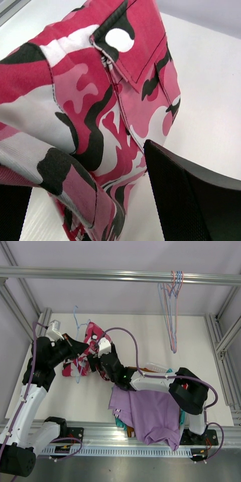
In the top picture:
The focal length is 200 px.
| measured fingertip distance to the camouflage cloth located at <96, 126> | 1 inch |
